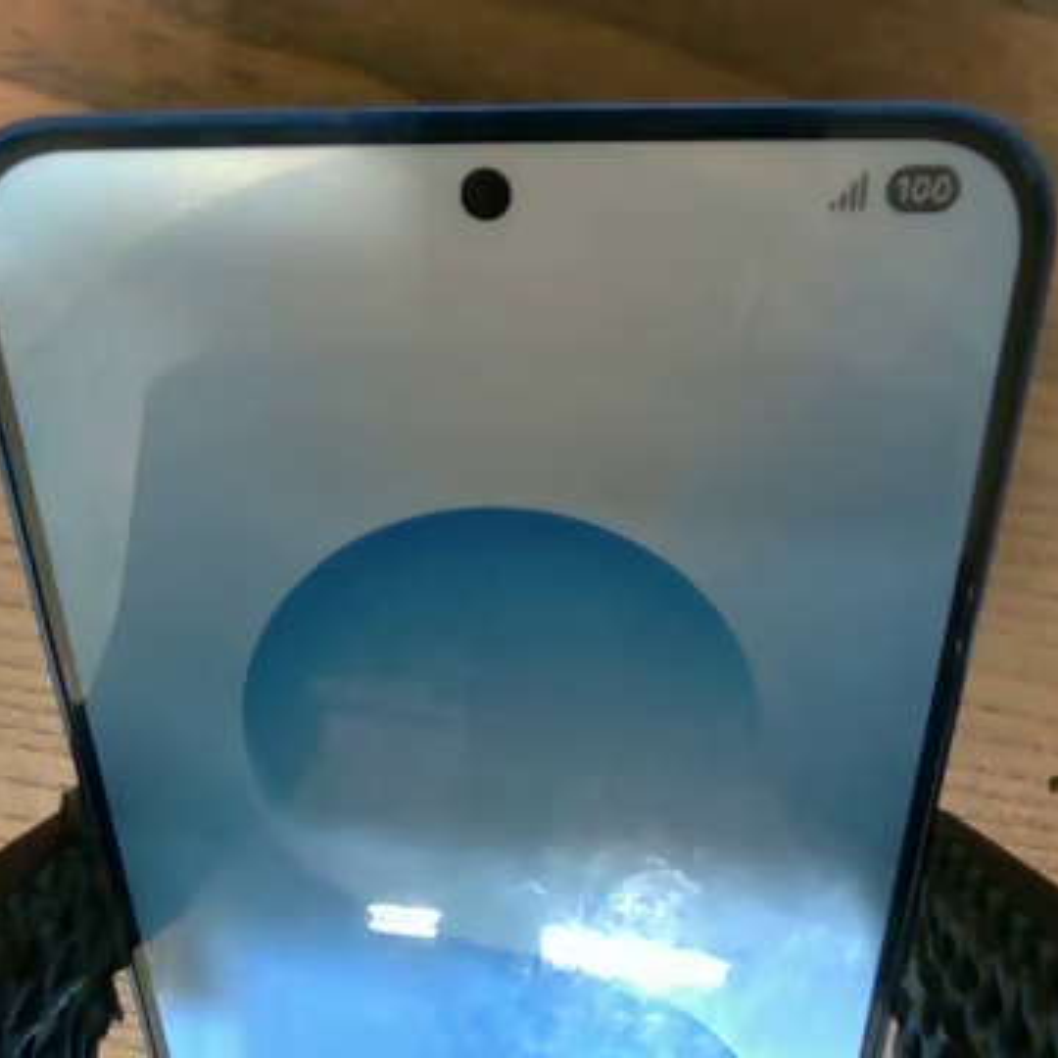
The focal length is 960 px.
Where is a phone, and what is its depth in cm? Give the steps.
Location: (501, 401)
Opposite edges: (30, 581), (980, 581)
Span in the image = 980 - 30 = 950 px
Physical span: about 8.0 cm
Distance = focal length * physical span / span in the image = 960 * 8.0 / 950 = 8.1 cm
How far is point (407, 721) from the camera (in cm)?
8.4
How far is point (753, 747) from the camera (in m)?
0.084
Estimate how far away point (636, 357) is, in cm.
7.3
